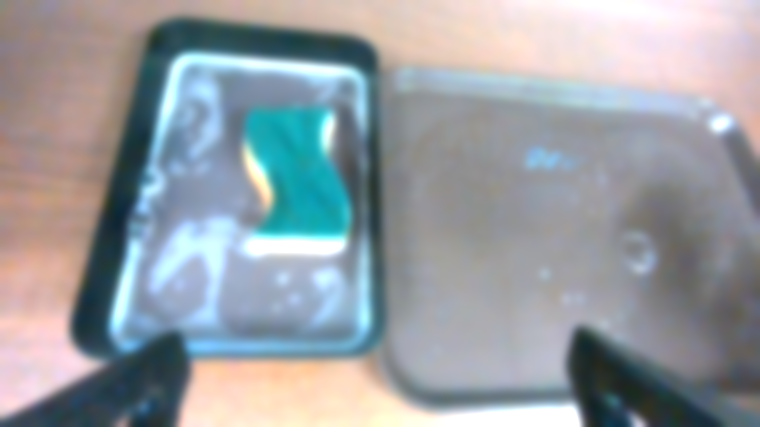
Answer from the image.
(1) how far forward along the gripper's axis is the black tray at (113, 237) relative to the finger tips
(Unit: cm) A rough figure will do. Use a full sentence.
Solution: The axial distance from the jaws to the black tray at (113, 237) is 16 cm.
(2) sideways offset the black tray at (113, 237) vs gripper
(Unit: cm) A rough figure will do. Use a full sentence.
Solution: The side offset from the fingertips to the black tray at (113, 237) works out to 18 cm to the left.
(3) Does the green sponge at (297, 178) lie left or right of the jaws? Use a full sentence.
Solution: The side of the gripper that the green sponge at (297, 178) is on is the left.
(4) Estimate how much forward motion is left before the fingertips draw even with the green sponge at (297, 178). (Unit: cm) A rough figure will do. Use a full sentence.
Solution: The along-axis distance from the fingertips to the green sponge at (297, 178) works out to 20 cm.
